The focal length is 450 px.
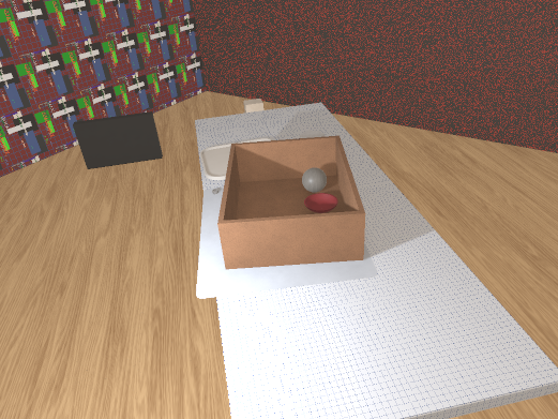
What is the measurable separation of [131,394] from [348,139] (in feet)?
3.89

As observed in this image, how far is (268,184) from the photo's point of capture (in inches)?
50.17

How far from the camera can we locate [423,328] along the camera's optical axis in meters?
0.79

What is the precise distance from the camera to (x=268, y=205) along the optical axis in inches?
46.46

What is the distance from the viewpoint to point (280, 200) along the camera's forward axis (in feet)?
3.92

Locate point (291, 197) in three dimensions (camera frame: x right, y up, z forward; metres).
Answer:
(0.035, 0.032, 1.204)

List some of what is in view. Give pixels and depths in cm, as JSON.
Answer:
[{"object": "bowl", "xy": [320, 203], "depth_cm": 116.3}, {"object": "ball", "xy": [314, 179], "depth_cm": 117.7}]

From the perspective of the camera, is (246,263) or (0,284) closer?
(246,263)

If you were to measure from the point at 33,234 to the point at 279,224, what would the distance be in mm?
2167

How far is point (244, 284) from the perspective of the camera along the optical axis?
0.93 metres

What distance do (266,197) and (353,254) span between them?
0.35m

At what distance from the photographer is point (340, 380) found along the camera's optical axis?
2.337 feet

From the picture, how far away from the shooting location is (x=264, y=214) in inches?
44.95

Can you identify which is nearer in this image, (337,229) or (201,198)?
(337,229)

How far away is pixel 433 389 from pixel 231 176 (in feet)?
2.18

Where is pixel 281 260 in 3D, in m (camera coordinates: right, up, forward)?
(0.005, -0.111, 0.962)

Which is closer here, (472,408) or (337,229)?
(472,408)

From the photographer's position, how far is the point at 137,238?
244.7 centimetres
